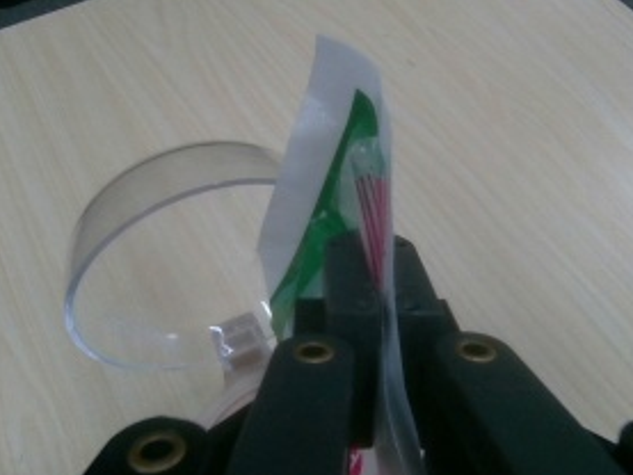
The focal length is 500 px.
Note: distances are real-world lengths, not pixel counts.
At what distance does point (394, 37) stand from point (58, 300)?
30.0cm

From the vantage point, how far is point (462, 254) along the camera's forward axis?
30.5 centimetres

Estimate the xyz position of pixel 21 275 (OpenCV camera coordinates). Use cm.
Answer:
(-17.2, 2.2, 28.9)

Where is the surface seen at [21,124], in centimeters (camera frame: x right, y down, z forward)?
(-20.1, -7.7, 33.7)

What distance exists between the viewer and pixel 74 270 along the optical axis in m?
0.118

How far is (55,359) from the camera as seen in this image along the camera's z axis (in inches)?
10.57

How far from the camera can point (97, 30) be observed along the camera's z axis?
378 millimetres

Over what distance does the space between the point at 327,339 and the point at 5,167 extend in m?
0.325

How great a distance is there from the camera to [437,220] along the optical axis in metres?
0.315

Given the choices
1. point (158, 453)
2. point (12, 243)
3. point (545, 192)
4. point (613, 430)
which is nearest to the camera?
point (158, 453)

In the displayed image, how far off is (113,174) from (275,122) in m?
0.113

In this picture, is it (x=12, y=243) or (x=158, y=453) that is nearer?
(x=158, y=453)

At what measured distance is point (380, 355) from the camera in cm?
8.0

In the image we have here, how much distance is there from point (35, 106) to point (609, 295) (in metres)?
0.396

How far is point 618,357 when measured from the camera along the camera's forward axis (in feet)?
0.920

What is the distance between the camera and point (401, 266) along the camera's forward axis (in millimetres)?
95

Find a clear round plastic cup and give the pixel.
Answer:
(154,202)

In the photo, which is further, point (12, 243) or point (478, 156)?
point (478, 156)
